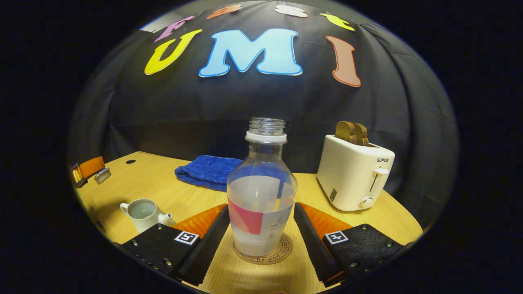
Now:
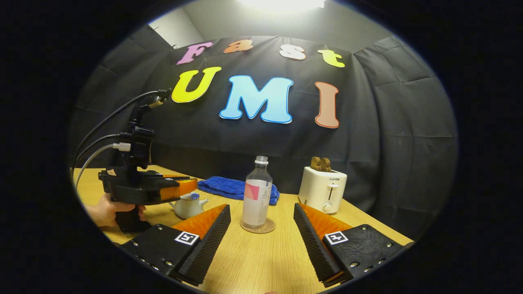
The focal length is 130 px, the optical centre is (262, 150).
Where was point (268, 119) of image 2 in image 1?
[268, 71]
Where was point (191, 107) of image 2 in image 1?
[165, 76]
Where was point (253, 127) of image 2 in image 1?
[247, 83]
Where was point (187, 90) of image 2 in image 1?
[161, 59]
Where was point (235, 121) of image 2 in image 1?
[220, 78]
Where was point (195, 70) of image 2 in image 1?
[172, 39]
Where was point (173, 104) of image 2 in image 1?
[145, 78]
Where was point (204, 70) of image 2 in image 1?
[182, 36]
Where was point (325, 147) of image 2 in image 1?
[347, 109]
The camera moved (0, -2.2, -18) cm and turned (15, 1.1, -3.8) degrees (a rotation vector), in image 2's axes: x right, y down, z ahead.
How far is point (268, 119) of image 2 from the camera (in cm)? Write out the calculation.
Same point in image 1: (268, 71)
Lens distortion: too large to triangulate
Depth ≈ 58.6 cm
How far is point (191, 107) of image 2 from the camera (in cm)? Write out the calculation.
Same point in image 1: (165, 76)
Lens distortion: too large to triangulate
Depth ≈ 59.7 cm
